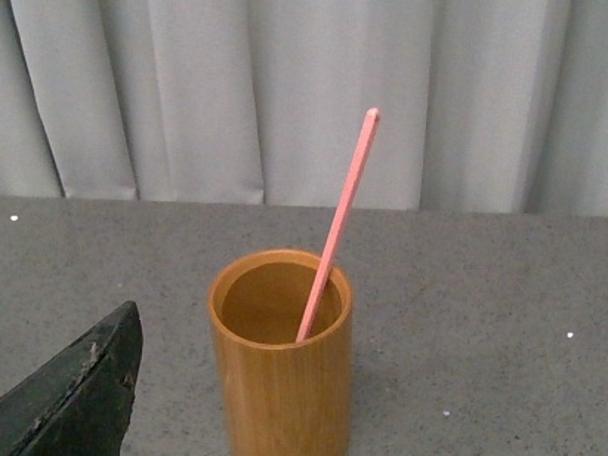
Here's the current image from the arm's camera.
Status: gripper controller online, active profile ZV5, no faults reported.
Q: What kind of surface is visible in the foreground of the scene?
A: The foreground shows a grey, speckled, flat surface.
Q: What depth would a depth sensor at the camera report for the spot at (574, 438)? Use cm. Number only.
A: 40.3
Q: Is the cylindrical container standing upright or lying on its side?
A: The cylindrical container is standing upright.
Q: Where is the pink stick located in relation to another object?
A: The pink stick is inside the brown cylindrical container.
Q: depth of the spot at (176, 419)
Use cm. Number only.
A: 42.3
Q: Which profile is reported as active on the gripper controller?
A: Profile ZV5.
